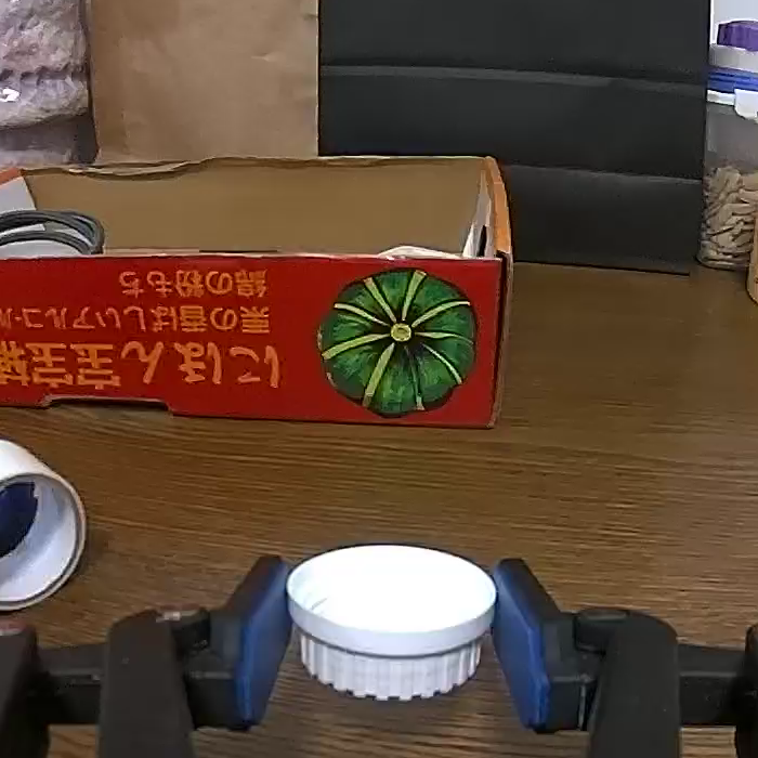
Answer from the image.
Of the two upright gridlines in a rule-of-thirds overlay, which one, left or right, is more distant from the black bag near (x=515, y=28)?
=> left
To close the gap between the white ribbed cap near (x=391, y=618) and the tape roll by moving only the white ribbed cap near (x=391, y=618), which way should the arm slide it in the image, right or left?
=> left
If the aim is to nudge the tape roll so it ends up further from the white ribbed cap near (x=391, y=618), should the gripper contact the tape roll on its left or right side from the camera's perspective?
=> right
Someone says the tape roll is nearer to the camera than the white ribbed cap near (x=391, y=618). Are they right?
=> no
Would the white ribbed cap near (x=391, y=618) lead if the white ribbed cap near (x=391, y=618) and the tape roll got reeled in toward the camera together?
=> yes
